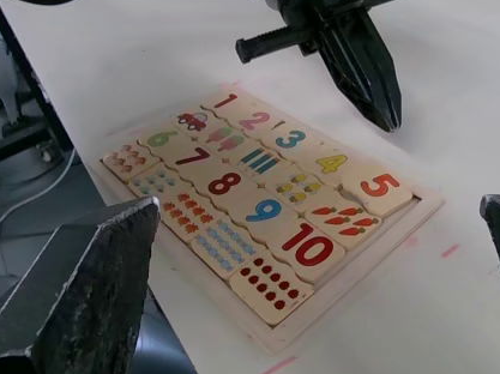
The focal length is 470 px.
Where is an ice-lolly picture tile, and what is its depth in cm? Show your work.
Location: (266, 283)
Edge pixels: (251, 306), (287, 268)
Size in the image = √((287 − 251)² + (306 − 268)²) = 52 px
Physical size ≈ 2.7 cm
Distance from the camera = focal length × physical size / size in the image = 470 × 2.7 / 52 = 24.4 cm
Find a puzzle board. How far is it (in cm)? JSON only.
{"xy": [279, 215], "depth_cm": 26.5}
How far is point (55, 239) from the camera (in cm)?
7.4
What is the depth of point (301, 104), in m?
0.349
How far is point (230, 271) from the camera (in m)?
0.242
